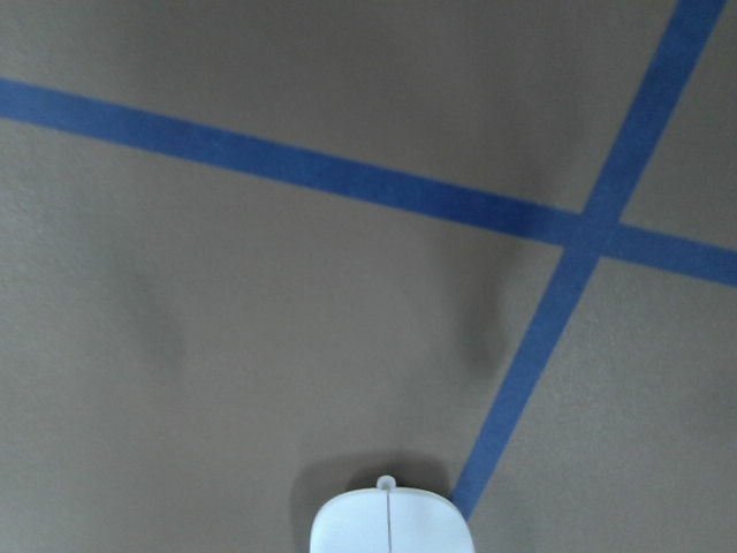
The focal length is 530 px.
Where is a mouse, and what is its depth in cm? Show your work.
Pixel: (382, 519)
Endpoints: (317, 513), (461, 513)
Size in the image = 461 − 317 = 144 px
Real size ≈ 4.7 cm
Distance = focal length × real size / size in the image = 530 × 4.7 / 144 = 17.3 cm
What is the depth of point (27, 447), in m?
0.185
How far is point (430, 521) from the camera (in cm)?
17.2
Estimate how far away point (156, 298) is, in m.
0.155
